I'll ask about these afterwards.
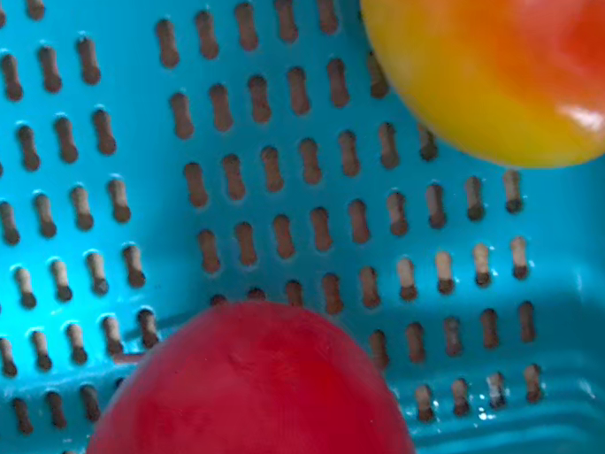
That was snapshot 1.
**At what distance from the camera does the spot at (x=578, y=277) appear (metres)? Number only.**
0.147

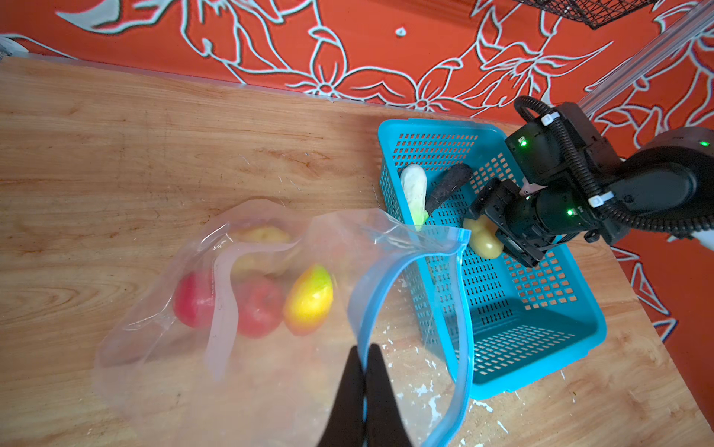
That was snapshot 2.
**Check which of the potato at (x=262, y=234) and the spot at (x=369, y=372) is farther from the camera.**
potato at (x=262, y=234)

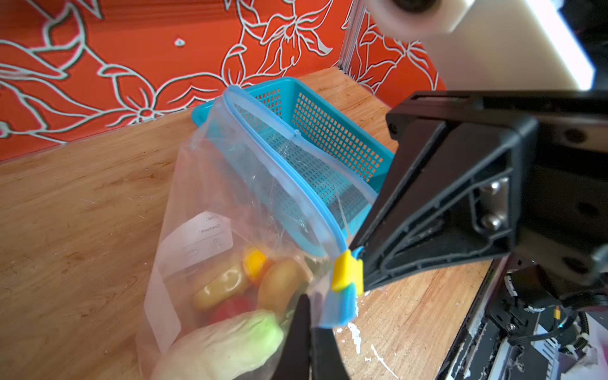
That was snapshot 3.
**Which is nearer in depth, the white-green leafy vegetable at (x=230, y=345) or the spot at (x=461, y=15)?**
spot at (x=461, y=15)

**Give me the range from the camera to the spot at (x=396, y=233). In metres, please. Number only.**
0.091

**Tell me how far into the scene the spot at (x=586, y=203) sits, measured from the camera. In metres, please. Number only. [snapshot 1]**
0.142

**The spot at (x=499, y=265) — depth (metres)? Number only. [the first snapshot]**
0.146

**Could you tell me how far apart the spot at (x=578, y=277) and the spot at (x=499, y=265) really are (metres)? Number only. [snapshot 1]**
0.019

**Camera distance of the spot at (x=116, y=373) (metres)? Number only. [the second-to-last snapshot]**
0.262

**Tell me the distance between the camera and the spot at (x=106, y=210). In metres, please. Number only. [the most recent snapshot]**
0.370

